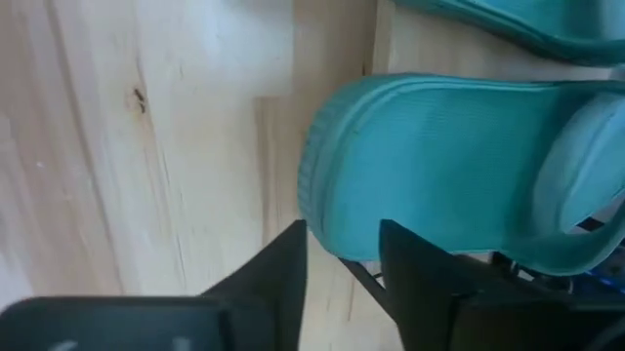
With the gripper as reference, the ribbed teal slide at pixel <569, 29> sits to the right.
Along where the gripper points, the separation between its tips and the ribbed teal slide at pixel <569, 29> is 7.1 centimetres.
